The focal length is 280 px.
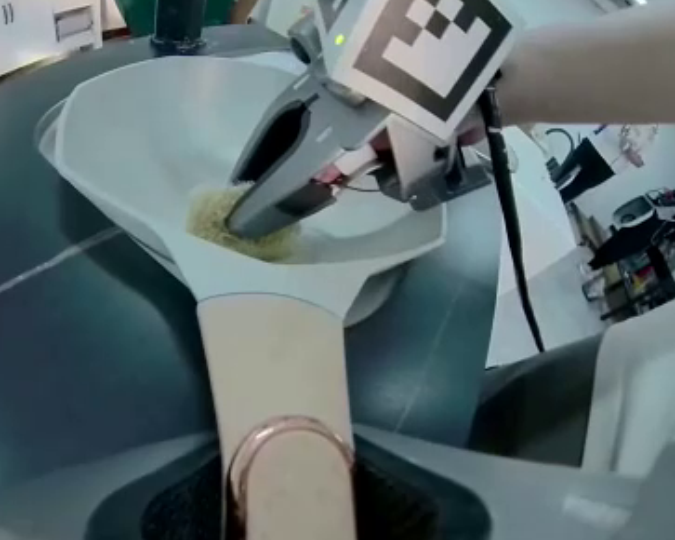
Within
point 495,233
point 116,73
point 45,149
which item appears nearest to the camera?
point 45,149

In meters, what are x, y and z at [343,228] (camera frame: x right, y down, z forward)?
(0.005, -0.032, 0.215)

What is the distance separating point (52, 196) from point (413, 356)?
0.233m

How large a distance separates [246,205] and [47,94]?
224 millimetres

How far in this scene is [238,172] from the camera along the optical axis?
0.182 metres

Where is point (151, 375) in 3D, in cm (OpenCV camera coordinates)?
(-7.4, 4.3, 9.2)

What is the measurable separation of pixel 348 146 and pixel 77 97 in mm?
187

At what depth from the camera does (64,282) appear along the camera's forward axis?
91 mm

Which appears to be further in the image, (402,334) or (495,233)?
(495,233)

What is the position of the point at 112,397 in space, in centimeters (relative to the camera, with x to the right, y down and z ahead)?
(-8.6, 5.1, 8.0)

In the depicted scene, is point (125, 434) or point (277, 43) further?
point (277, 43)

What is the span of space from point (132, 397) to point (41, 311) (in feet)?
0.197

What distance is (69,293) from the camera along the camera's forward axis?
9.0 cm

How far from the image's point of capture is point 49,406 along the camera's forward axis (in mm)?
65

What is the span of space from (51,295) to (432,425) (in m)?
0.207

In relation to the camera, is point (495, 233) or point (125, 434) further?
point (495, 233)

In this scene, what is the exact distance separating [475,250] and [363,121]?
0.175 meters

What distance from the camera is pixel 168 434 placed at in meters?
0.084

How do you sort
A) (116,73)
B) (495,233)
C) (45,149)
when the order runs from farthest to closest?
(495,233) > (116,73) > (45,149)

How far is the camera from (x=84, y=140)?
0.403 ft

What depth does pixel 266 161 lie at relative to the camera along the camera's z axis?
18.4cm

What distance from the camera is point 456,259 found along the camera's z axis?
0.762 ft

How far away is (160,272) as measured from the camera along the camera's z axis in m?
0.115
